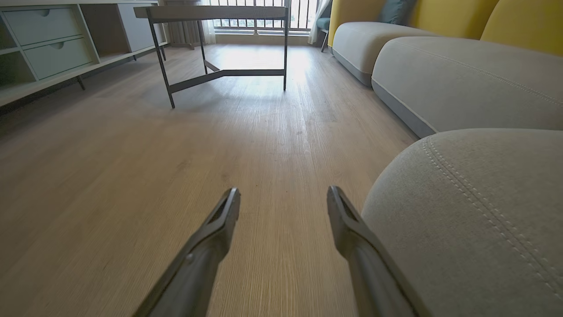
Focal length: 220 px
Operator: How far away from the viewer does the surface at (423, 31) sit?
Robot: 53.7 in
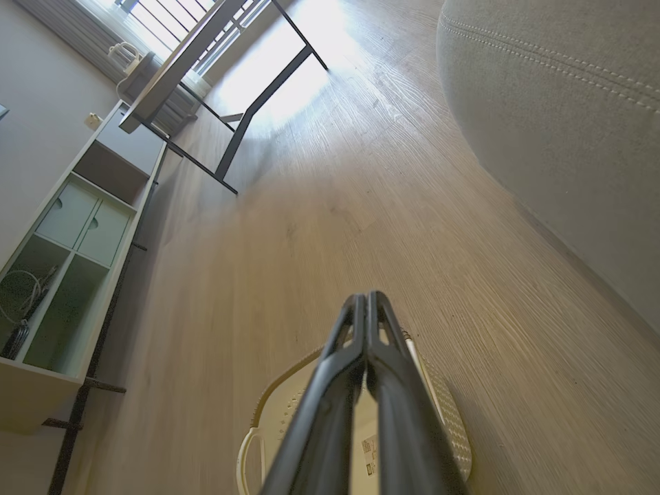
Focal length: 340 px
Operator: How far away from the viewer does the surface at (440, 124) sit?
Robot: 32.5 in
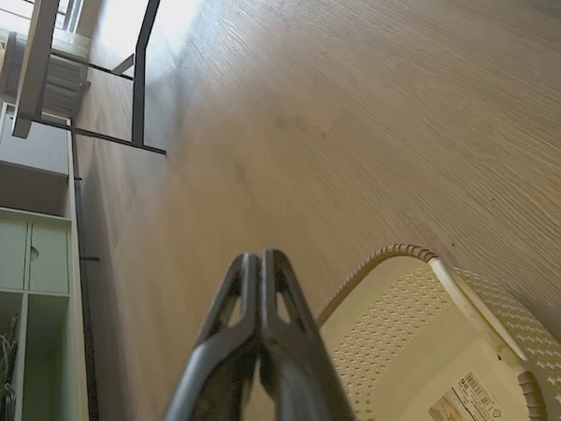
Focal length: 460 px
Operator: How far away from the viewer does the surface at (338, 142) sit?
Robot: 31.0 in
